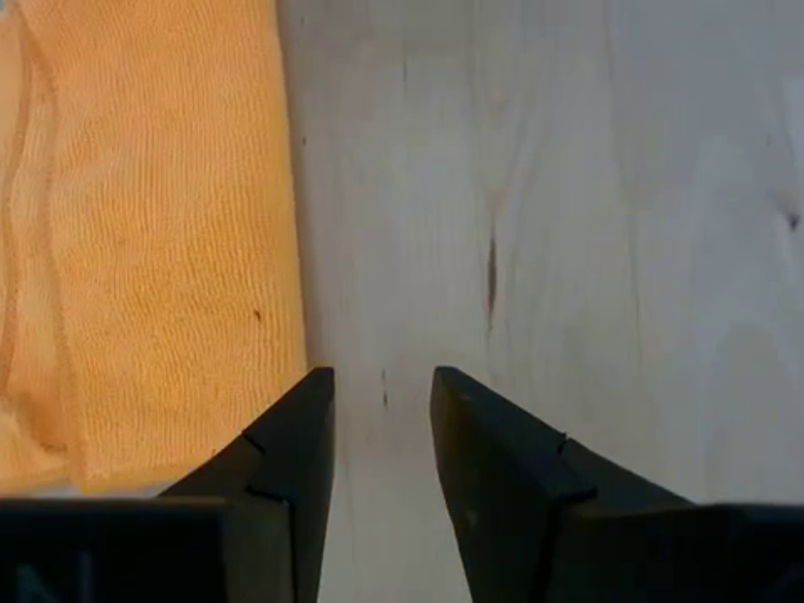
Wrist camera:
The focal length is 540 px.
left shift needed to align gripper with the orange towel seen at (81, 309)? Yes
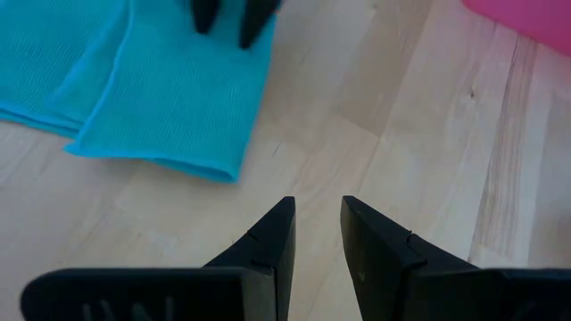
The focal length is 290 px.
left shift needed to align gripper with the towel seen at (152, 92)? Yes
